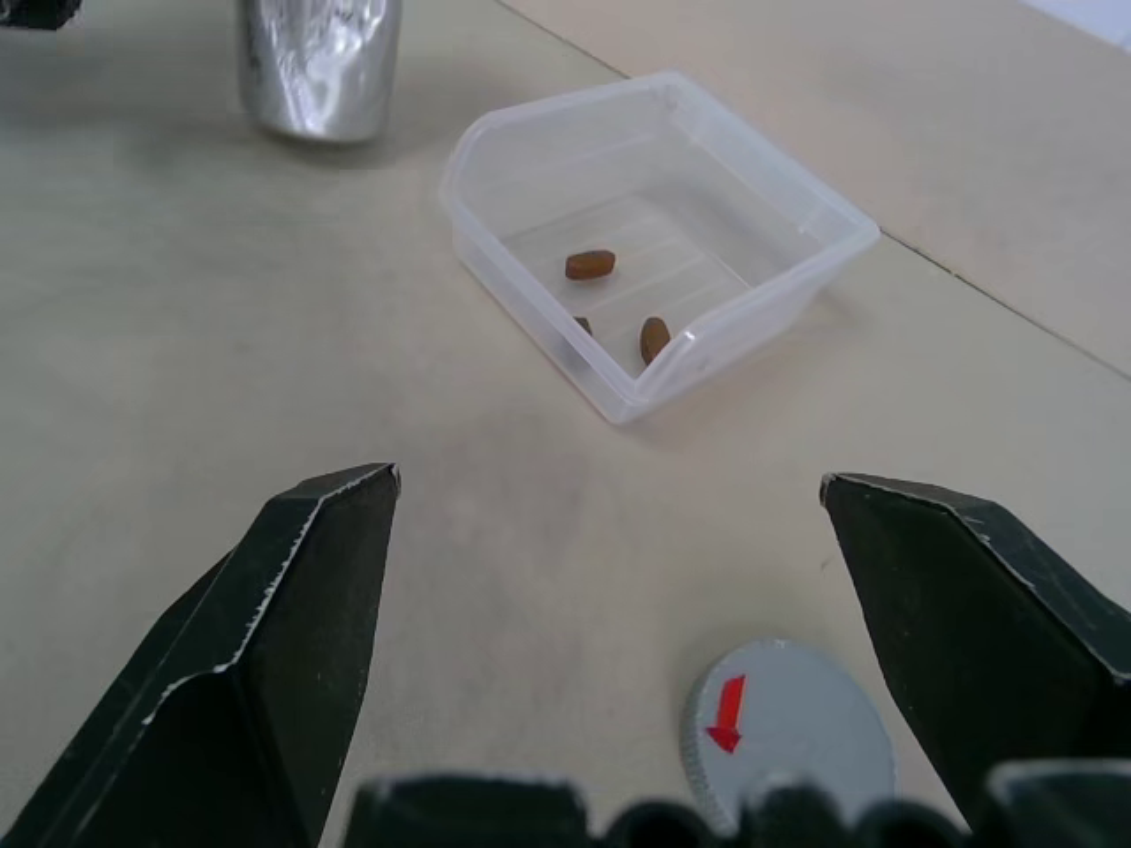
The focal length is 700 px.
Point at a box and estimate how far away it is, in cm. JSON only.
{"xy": [744, 318], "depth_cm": 20.0}
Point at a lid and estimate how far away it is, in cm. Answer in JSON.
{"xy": [785, 730], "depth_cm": 16.5}
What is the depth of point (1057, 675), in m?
0.06
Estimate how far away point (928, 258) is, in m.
0.31
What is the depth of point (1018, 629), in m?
0.07
